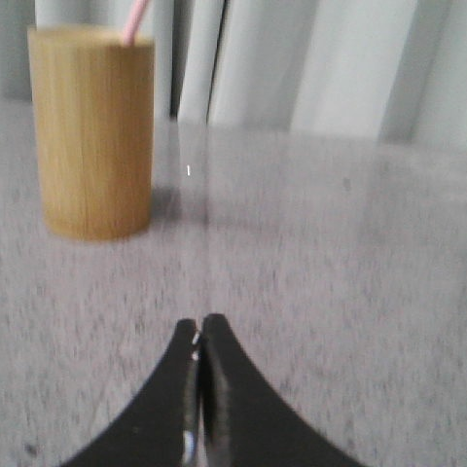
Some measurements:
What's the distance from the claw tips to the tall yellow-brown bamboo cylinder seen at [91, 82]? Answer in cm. 21.4 centimeters.
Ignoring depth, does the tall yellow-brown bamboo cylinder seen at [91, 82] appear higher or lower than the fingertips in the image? Higher.
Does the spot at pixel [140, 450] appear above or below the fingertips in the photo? Below.
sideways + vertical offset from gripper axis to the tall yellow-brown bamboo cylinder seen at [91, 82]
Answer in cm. 6.7 centimeters to the left, 4.9 centimeters up.
